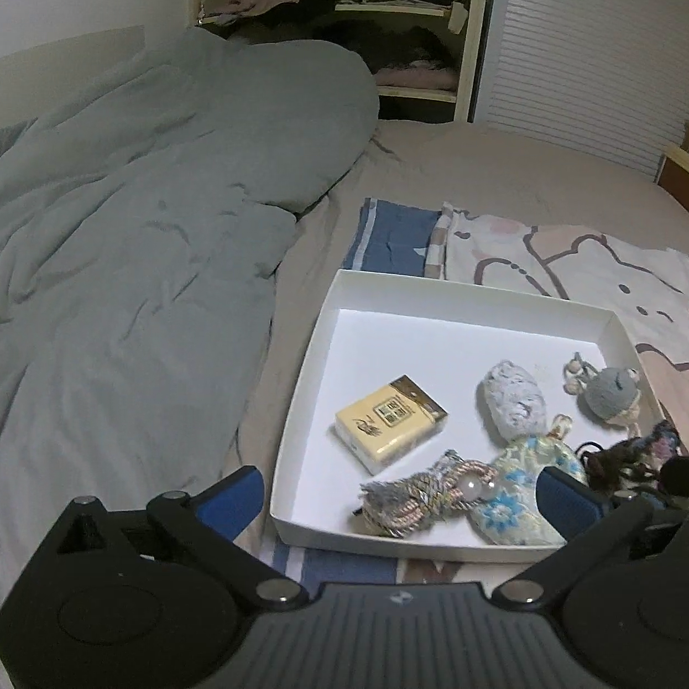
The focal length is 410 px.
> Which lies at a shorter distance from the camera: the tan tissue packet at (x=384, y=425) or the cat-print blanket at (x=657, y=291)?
the tan tissue packet
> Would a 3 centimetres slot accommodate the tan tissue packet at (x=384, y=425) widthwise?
no
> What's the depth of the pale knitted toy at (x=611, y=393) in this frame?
about 34 centimetres
